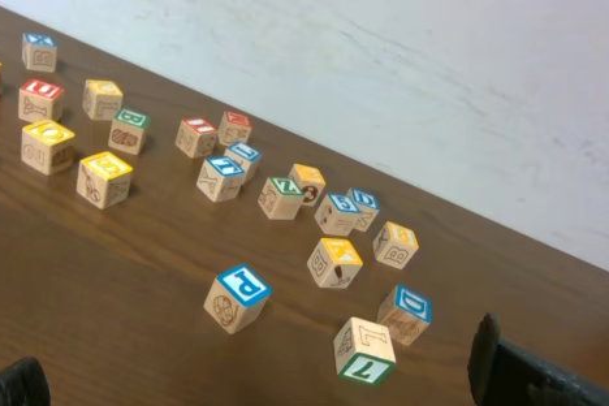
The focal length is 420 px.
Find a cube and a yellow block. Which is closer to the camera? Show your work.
Cube: at (363, 349), depth ~ 27.5 cm
Yellow block: at (106, 164), depth ~ 33.1 cm
Compare the depths: 27.5 < 33.1
Answer: cube
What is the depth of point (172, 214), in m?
0.364
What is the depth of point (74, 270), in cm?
28.1
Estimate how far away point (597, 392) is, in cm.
6.6
